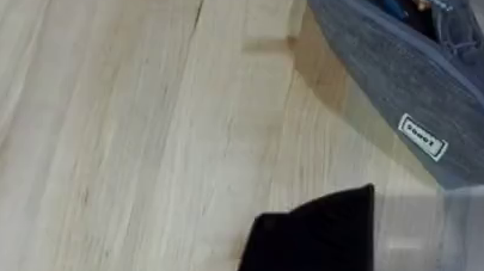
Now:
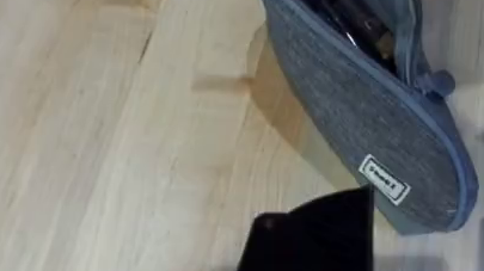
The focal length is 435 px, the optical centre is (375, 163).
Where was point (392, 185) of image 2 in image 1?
[430, 142]
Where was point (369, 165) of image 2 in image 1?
[407, 123]
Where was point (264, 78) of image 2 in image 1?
[307, 38]
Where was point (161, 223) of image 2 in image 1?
[223, 180]
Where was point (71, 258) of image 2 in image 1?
[151, 210]
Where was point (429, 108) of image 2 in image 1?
[459, 64]
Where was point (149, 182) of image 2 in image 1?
[210, 142]
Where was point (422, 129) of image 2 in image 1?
[455, 84]
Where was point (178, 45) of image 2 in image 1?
[227, 10]
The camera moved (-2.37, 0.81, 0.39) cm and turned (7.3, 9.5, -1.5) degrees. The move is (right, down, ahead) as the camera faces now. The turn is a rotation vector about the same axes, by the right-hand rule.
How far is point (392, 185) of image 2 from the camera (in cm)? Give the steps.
In image 1: (430, 142)
Lens distortion: small
With the camera's turn undone = (430, 142) rotated by (-7.3, -9.5, 1.5) degrees = (357, 198)
Shift in x = 357 - 392 = -35 px
Pixels from centre = 357 - 375 = -18 px
Depth = (focal length × move right - pixels from centre × move ahead) / shift = (435 × (-2.37) - (-18) × 0.39) / (-35) = (-1030.95 - (-7.02)) / (-35) = -1023.93 / (-35) = 29.3 cm
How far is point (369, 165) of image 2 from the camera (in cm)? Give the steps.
In image 1: (407, 123)
Lens distortion: small
With the camera's turn undone = (407, 123) rotated by (-7.3, -9.5, 1.5) degrees = (335, 179)
Shift in x = 335 - 369 = -34 px
Pixels from centre = 335 - 375 = -40 px
Depth = (focal length × move right - pixels from centre × move ahead) / shift = (435 × (-2.37) - (-40) × 0.39) / (-34) = (-1030.95 - (-15.6)) / (-34) = -1015.35 / (-34) = 29.9 cm
